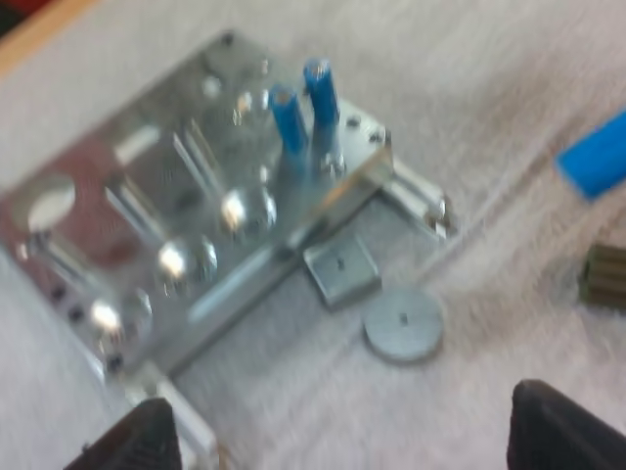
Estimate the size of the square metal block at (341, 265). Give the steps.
Physical size: about 4.5 cm
Endpoints: (329, 240), (357, 300)
Size in the image = sqrt((357 - 329)^2 + (300 - 240)^2) = 66 px
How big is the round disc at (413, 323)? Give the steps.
Physical size: about 4.8 cm
Endpoints: (366, 331), (442, 319)
Size in the image = sqrt((442 - 366)^2 + (331 - 319)^2) = 77 px
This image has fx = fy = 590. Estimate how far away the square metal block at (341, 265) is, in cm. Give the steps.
Depth = focal length * physical size / size in the image = 590 * 4.5 / 66 = 40.2 cm
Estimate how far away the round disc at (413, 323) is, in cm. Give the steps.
Depth = focal length * physical size / size in the image = 590 * 4.8 / 77 = 36.8 cm
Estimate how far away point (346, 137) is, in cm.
41.4
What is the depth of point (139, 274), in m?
0.386
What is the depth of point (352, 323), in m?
0.407
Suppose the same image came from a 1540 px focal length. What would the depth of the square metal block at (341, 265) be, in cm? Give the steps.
Depth = focal length * physical size / size in the image = 1540 * 4.5 / 66 = 105.0 cm
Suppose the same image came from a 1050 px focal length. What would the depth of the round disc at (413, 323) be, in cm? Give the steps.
Depth = focal length * physical size / size in the image = 1050 * 4.8 / 77 = 65.5 cm
